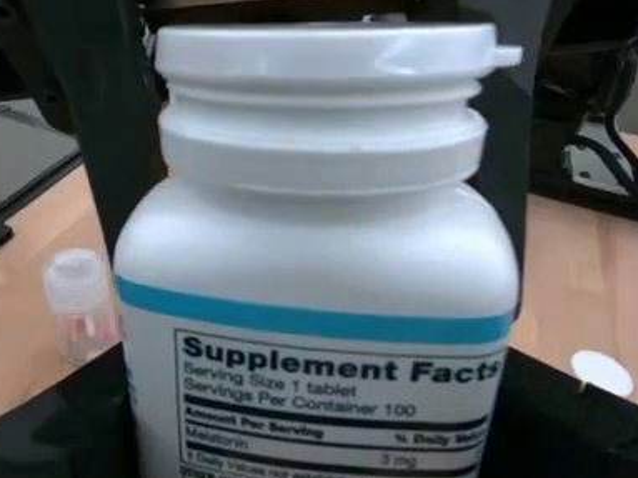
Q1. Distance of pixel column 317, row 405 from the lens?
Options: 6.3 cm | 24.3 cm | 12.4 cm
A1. 6.3 cm

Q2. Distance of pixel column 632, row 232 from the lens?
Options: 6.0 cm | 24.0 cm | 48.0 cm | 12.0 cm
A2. 48.0 cm

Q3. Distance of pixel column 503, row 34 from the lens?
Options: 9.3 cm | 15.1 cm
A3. 9.3 cm

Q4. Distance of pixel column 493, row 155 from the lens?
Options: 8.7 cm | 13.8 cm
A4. 8.7 cm

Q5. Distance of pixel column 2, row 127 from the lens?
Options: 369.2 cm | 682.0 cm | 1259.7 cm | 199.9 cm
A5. 199.9 cm

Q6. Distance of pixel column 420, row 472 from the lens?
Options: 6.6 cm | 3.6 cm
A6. 6.6 cm

